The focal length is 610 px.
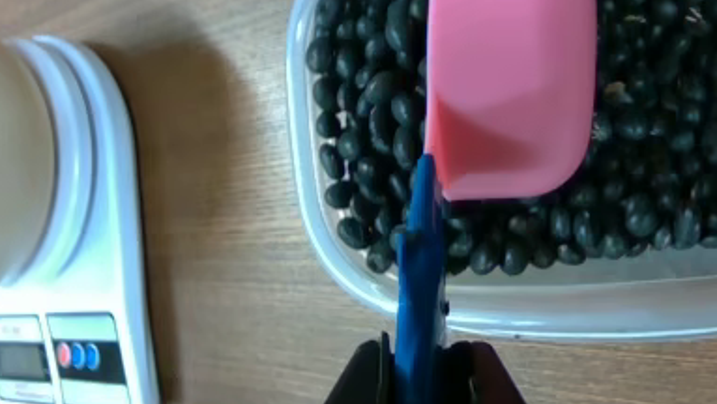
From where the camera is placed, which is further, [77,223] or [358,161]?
[77,223]

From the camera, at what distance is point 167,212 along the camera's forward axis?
34.0cm

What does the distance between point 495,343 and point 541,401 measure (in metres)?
0.026

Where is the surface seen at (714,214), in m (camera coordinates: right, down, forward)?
(0.091, 0.003, 0.146)

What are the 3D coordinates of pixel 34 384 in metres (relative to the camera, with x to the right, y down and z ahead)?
(-0.189, 0.107, 0.392)

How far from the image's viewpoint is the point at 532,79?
0.127 m

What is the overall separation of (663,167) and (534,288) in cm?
4.8

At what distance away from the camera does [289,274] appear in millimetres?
289

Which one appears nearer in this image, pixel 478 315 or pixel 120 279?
pixel 478 315

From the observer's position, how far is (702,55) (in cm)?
15.2

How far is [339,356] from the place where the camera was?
0.274 m

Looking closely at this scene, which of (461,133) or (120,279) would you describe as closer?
(461,133)

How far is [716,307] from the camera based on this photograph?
4.82 inches

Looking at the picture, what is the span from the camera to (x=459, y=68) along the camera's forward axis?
0.128 m

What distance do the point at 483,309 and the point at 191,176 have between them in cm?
21.2

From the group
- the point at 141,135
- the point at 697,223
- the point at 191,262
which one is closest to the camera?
the point at 697,223

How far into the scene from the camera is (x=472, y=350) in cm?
8.8

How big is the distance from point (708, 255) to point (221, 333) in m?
0.237

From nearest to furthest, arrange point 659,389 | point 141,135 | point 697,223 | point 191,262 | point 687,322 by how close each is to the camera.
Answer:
point 687,322 → point 697,223 → point 659,389 → point 191,262 → point 141,135

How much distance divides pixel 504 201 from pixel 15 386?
1.185 feet

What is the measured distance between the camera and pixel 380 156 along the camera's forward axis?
170 millimetres

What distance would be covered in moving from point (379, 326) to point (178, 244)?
0.428 ft

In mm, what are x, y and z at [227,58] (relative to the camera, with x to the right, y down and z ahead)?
(-65, -72, 308)
